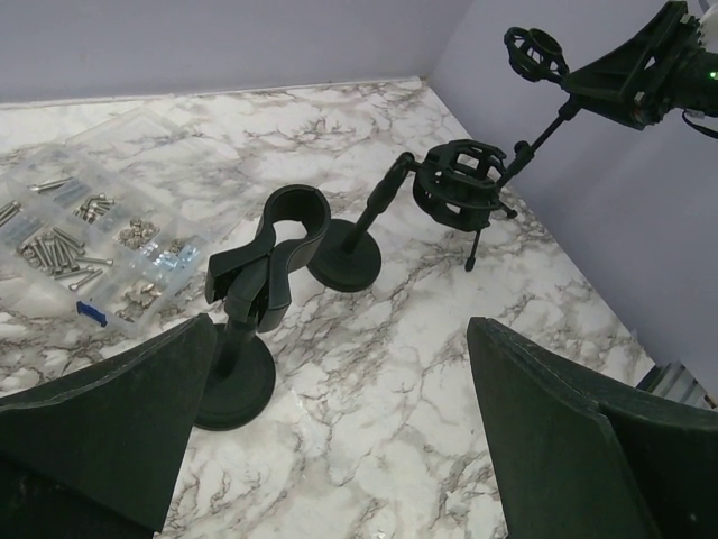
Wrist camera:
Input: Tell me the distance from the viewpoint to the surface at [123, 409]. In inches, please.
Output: 3.6 in.
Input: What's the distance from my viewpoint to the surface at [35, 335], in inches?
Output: 15.8 in.
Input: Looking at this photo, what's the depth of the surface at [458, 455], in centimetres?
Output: 51.2 cm.
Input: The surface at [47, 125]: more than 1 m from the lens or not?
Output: No.
